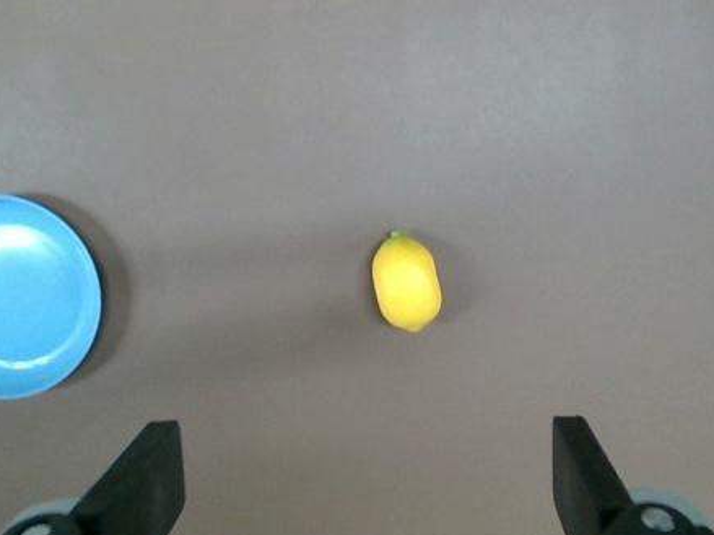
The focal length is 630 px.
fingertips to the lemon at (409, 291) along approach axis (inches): 14.9
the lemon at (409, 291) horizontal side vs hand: right
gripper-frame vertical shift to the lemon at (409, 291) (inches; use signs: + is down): 2.6
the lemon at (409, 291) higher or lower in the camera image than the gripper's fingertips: higher
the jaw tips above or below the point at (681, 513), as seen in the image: above
